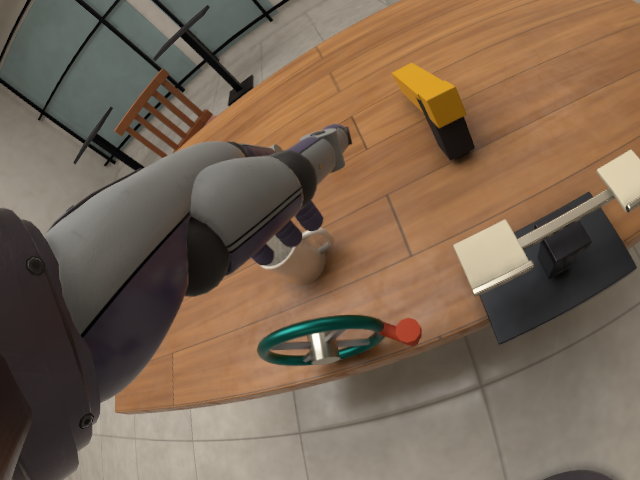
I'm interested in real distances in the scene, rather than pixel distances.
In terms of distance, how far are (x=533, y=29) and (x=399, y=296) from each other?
2.344 feet

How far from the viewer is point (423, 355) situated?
1098 millimetres

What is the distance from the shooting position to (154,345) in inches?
2.39

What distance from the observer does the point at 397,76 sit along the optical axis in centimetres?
52.7

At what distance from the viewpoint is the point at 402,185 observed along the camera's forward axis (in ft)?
1.715

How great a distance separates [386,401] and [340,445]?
0.915 feet

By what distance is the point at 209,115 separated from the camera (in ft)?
6.306

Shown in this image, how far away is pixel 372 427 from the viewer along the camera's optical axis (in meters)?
1.064

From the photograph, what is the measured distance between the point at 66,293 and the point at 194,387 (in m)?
0.655

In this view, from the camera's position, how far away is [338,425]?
1137 mm

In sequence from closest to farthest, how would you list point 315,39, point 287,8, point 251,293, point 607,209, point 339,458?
point 607,209 → point 251,293 → point 339,458 → point 315,39 → point 287,8

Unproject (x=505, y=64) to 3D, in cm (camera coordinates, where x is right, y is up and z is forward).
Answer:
(39.6, 37.5, 50.6)

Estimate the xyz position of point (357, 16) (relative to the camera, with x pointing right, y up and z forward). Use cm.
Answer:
(40.2, 239.5, 271.0)

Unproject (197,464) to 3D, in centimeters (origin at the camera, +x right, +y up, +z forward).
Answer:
(-71.7, -131.4, 138.4)

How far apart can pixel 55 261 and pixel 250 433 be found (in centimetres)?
163.0

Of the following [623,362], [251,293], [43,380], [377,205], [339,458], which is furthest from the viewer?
[339,458]

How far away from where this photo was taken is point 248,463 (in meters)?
1.245

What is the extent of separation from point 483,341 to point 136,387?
3.798 ft

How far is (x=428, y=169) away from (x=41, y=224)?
5.210m

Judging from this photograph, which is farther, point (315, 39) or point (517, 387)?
point (315, 39)

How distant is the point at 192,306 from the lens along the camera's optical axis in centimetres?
69.1

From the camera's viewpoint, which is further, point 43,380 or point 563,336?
point 563,336

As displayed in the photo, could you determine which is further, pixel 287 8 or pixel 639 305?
pixel 287 8
